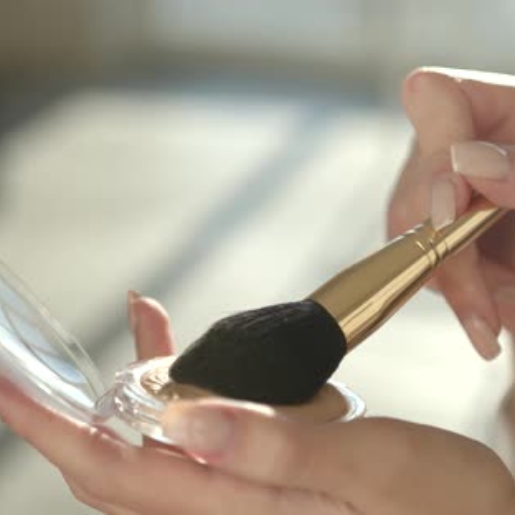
Operator: what length is the black brush bristle
(a) 220 mm
(b) 135 mm
(c) 83 mm
(d) 51 mm
Robot: (d)
